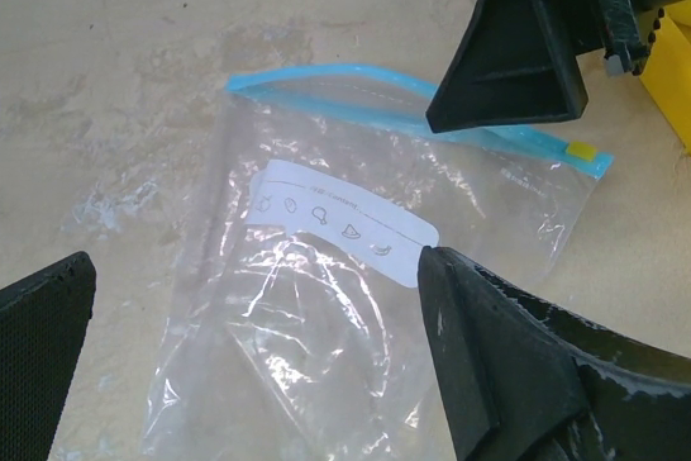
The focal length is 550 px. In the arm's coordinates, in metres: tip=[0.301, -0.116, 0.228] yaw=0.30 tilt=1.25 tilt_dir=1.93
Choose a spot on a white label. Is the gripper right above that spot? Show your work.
White label: at (341, 219)
Where the gripper would land: (340, 337)
Error right in the picture ≈ 0.003 m
Error up in the picture ≈ 0.075 m
Picture right, in the arm's axes = (cos(yaw), sin(yaw)) = (cos(0.30), sin(0.30)) = (0.955, 0.296)
Picture up, in the arm's axes = (-sin(yaw), cos(yaw)) = (-0.296, 0.955)
Move = error right × picture right + error up × picture up = 0.003 × (0.955, 0.296) + 0.075 × (-0.296, 0.955) = (-0.019, 0.073) m
New position = tip + move = (0.301, -0.116) + (-0.019, 0.073) = (0.282, -0.043) m
Distance to move = √((-0.019)² + 0.073²) = 0.075 m
Lined up (within 0.02 m)? 0.075 ≥ 0.02, so no
